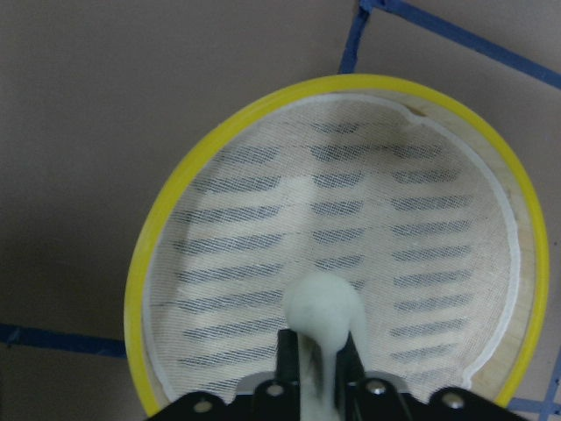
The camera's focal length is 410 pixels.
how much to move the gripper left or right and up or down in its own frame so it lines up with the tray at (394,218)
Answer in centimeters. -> Right by 5.0 centimeters, then up by 4.5 centimeters.
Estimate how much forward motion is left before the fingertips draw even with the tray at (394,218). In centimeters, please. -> About 7.6 centimeters.
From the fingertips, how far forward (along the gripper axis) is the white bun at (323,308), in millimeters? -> About 6 millimeters.
